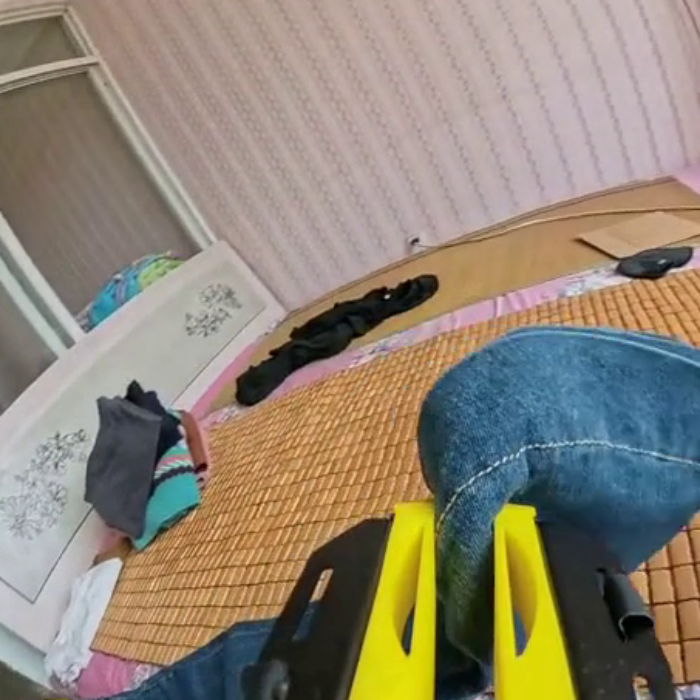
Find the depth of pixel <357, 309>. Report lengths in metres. approximately 1.45 metres
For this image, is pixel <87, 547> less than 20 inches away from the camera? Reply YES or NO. NO
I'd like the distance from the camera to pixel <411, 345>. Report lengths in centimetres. approximately 108 centimetres
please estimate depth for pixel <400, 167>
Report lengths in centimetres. approximately 189 centimetres
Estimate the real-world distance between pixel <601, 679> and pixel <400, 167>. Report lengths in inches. approximately 80 inches
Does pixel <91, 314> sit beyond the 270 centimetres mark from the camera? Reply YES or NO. NO
